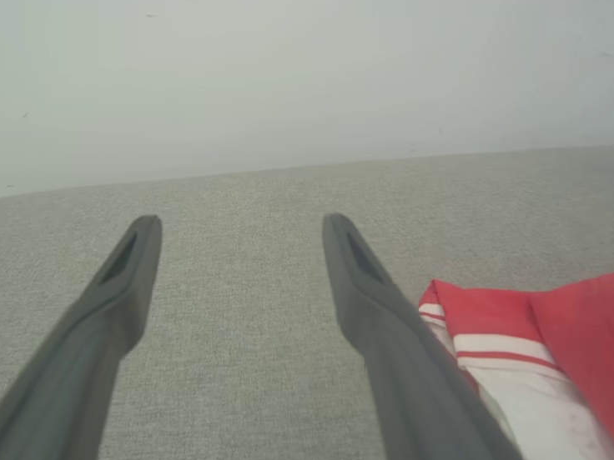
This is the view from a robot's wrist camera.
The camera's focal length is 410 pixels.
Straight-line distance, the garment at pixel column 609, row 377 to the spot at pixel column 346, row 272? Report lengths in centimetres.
Roughly 16.9 cm.
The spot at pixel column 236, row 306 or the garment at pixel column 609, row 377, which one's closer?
The garment at pixel column 609, row 377.
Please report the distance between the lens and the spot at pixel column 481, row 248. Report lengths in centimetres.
Roughly 32.4 cm.
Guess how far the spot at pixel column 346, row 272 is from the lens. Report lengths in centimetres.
Roughly 8.6 cm.
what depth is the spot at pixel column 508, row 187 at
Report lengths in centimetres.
Roughly 40.9 cm.
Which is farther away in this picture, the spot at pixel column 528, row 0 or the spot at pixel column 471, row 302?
The spot at pixel column 528, row 0.
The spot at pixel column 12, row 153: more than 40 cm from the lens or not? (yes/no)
Yes.
